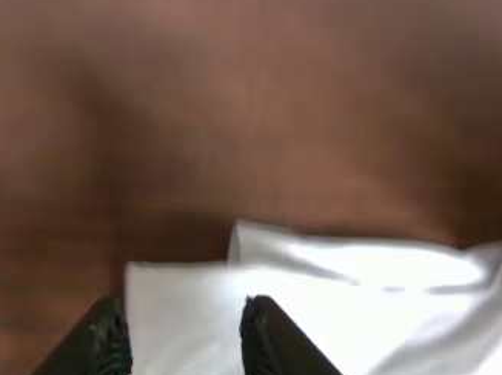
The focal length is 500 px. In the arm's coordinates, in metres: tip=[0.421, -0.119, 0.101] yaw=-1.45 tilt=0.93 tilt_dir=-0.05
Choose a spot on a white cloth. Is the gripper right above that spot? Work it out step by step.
White cloth: pixel (485, 334)
Where the gripper would land: (121, 354)
Error right in the image ≈ 0.146 m
Error up in the image ≈ 0.008 m
Image right, in the arm's axes = (cos(yaw), sin(yaw)) = (cos(-1.45), sin(-1.45)) = (0.121, -0.993)
Image up, in the arm's axes = (-sin(yaw), cos(yaw)) = (0.993, 0.121)
Move = error right × image right + error up × image up = 0.146 × (0.121, -0.993) + 0.008 × (0.993, 0.121) = (0.026, -0.144) m
New position = tip + move = (0.421, -0.119) + (0.026, -0.144) = (0.447, -0.263) m
Distance to move = √(0.026² + (-0.144)²) = 0.146 m
Lined up (within 0.02 m)? 0.146 ≥ 0.02, so no
